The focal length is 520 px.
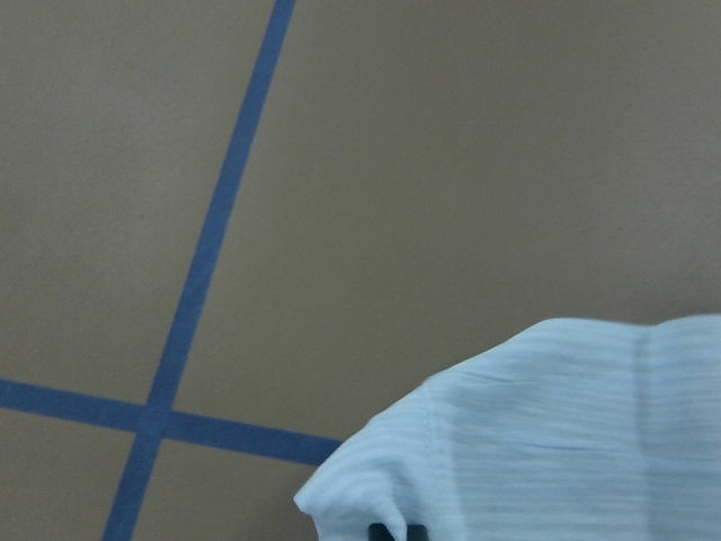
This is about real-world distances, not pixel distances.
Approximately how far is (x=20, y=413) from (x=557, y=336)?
21.2cm

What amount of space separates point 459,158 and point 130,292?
164mm

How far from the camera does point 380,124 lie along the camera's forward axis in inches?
10.30

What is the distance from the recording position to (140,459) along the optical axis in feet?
0.668

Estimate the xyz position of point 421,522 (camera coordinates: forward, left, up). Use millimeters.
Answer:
(173, -20, -82)

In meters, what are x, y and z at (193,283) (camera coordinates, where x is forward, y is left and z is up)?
(0.229, 0.073, -0.004)

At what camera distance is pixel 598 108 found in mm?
266

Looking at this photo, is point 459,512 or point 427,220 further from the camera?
point 427,220

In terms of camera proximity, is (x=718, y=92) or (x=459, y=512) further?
(x=718, y=92)

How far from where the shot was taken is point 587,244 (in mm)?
239

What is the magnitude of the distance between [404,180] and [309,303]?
0.247 feet

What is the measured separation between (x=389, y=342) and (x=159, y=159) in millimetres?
141

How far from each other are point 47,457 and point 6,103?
17.9cm

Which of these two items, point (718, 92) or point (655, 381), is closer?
point (655, 381)

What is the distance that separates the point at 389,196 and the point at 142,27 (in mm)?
167

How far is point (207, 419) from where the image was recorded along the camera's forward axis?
20.8 centimetres

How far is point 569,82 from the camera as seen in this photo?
27.2cm

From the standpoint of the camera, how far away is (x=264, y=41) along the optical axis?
0.280m

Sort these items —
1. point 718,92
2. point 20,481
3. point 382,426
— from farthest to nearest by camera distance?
point 718,92, point 20,481, point 382,426

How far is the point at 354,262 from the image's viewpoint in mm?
234

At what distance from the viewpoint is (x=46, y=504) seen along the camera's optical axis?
0.651ft

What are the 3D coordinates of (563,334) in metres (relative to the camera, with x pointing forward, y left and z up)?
(0.196, -0.076, -0.023)

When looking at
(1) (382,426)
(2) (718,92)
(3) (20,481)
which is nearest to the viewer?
(1) (382,426)
